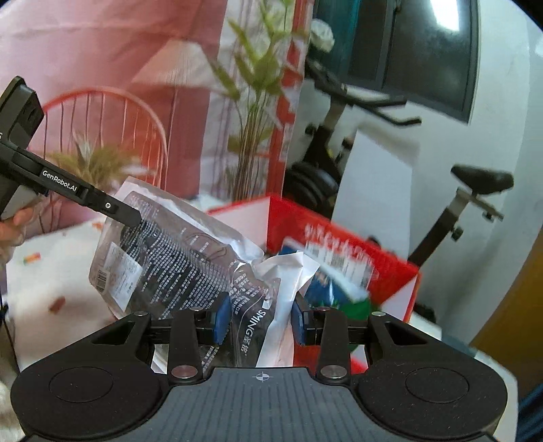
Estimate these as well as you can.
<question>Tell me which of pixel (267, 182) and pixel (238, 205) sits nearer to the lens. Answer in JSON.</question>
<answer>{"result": "pixel (238, 205)"}</answer>
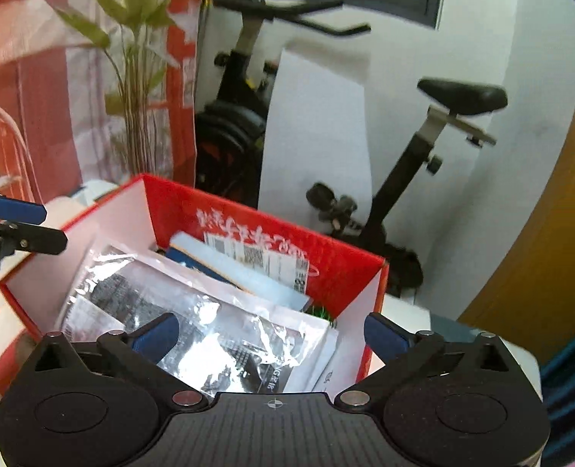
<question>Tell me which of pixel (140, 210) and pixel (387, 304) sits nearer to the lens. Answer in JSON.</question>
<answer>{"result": "pixel (140, 210)"}</answer>
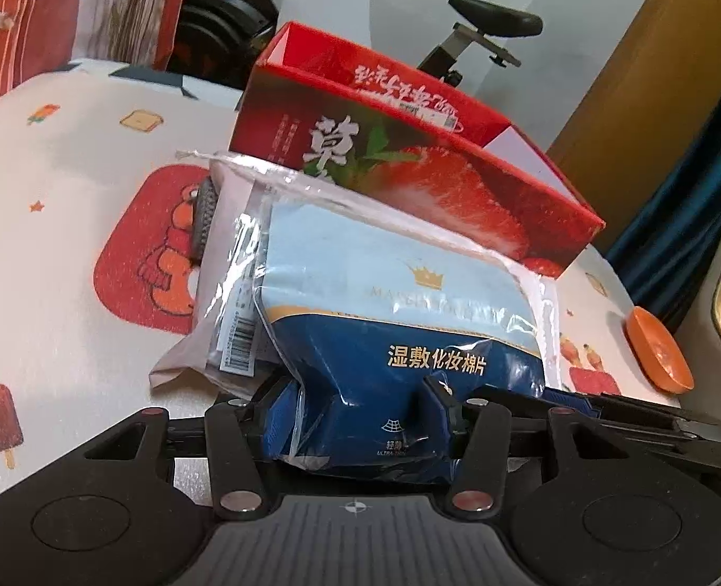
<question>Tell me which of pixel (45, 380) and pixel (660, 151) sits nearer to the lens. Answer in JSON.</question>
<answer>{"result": "pixel (45, 380)"}</answer>
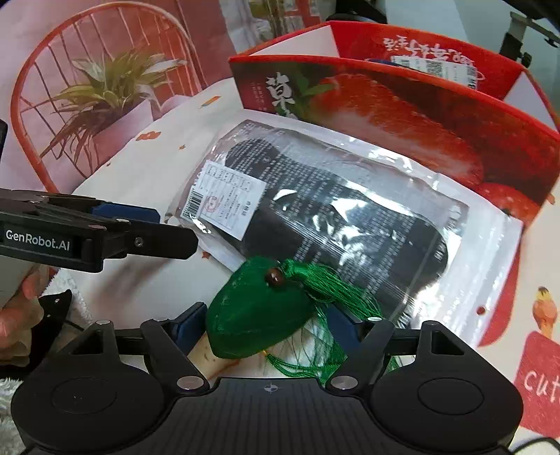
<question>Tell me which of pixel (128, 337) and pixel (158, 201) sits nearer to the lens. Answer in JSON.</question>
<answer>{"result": "pixel (128, 337)"}</answer>
